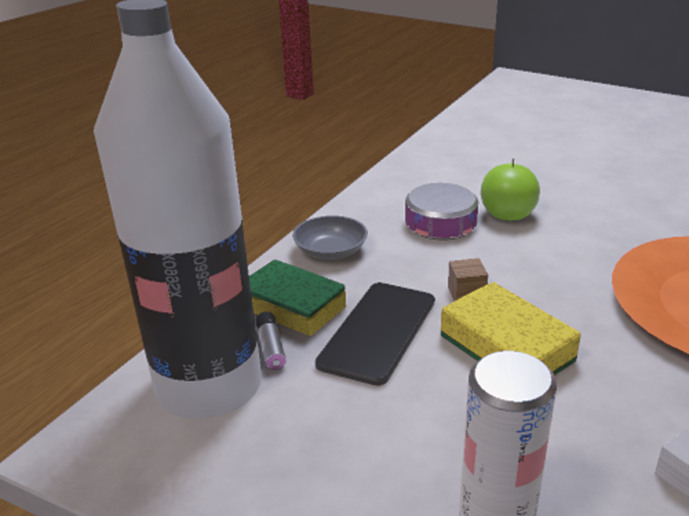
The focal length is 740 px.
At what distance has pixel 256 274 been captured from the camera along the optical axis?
0.74 m

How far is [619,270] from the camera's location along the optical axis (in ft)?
2.43

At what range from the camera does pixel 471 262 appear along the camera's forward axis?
73.4 centimetres

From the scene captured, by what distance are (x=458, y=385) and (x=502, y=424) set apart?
0.20 metres

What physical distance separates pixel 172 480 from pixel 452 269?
32.6 cm

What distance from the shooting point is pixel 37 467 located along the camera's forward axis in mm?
572

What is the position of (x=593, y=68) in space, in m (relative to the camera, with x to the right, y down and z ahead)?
(0.442, -0.339, 1.284)

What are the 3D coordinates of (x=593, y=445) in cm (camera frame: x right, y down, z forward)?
(19.4, 14.7, 55.9)

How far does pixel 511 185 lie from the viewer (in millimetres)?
829

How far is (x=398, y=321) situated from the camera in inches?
27.31

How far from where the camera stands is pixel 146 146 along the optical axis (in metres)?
0.48

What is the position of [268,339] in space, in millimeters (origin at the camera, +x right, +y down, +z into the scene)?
(-67, 72, 663)

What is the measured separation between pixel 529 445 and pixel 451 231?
42.2cm

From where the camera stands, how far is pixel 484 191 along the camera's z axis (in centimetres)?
85.1

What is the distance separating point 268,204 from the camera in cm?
291.6
